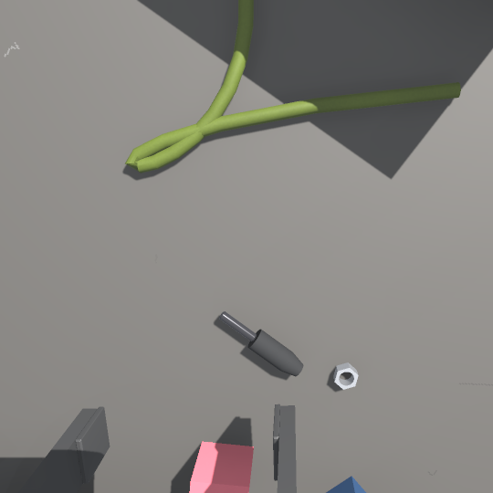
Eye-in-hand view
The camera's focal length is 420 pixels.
Input: Fingertips to the cube near (x=222, y=468): how far? Measure in cm.
Output: About 3.6 cm
Input: What is the current distance between the fingertips and the nut? Measure in cm.
Output: About 7.1 cm
Input: Determine if the end effector, advanced 4 cm along its pointing direction, would still be short of the plug.
Output: No
Input: my fingertips and the surface at (x=443, y=230), less than 8 cm apart?
Output: No
Input: Camera view: the plug left or right of the gripper?
Output: Right
Input: Where does the surface at (x=370, y=199) sit, left or right, with respect to the gripper?
Output: Right
